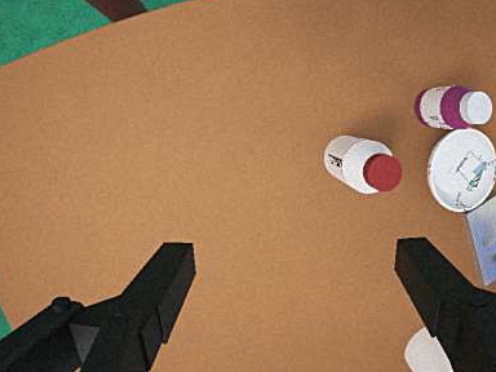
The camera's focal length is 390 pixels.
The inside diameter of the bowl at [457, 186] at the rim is 8.8 cm.
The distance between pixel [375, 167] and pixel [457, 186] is 18.7 cm.
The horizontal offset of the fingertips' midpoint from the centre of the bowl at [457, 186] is 24.0 cm.
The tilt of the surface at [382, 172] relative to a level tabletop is 0°.
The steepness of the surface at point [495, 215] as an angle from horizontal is 0°.
